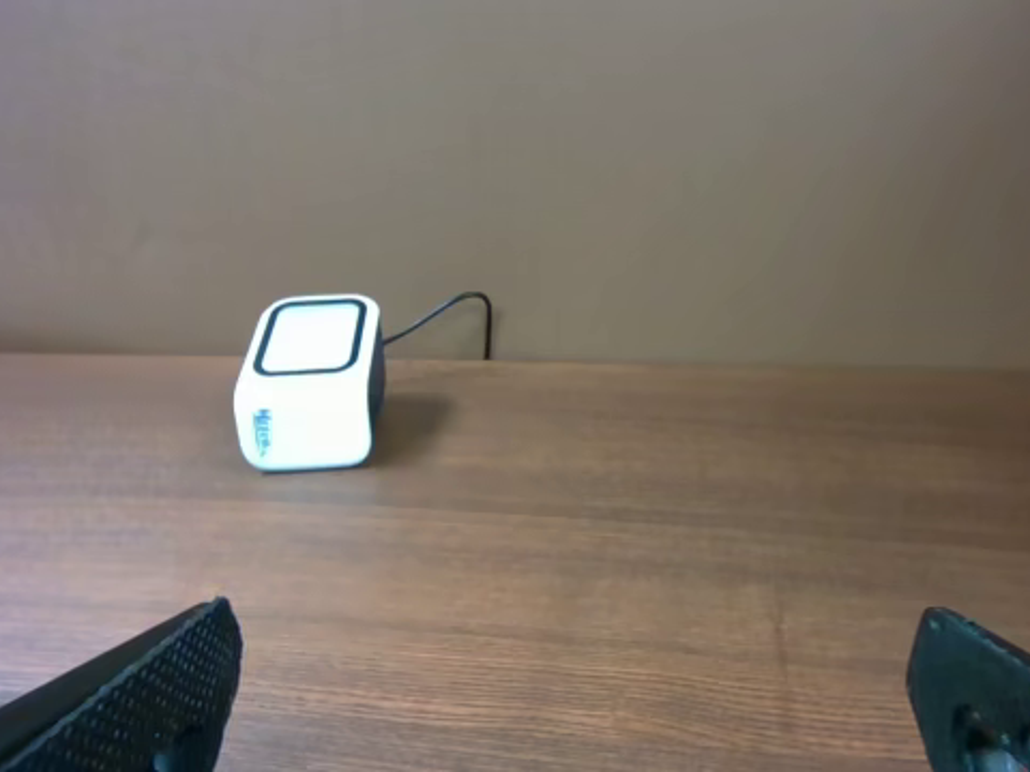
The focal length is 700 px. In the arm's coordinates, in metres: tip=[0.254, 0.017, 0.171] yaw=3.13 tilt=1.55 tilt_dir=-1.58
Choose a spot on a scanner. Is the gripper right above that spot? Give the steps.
Scanner: pixel (310, 384)
Going straight down, the gripper lands: below the picture
Error right in the picture ≈ -0.182 m
Error up in the picture ≈ 0.347 m
Picture right, in the arm's axes = (cos(yaw), sin(yaw)) = (cos(3.13), sin(3.13)) = (-1.000, 0.012)
Picture up, in the arm's axes = (-sin(yaw), cos(yaw)) = (-0.012, -1.000)
Move = error right × picture right + error up × picture up = -0.182 × (-1.000, 0.012) + 0.347 × (-0.012, -1.000) = (0.178, -0.349) m
New position = tip + move = (0.254, 0.017) + (0.178, -0.349) = (0.432, -0.332) m
Distance to move = √(0.178² + (-0.349)²) = 0.392 m
Lined up (within 0.02 m)? 0.392 ≥ 0.02, so no
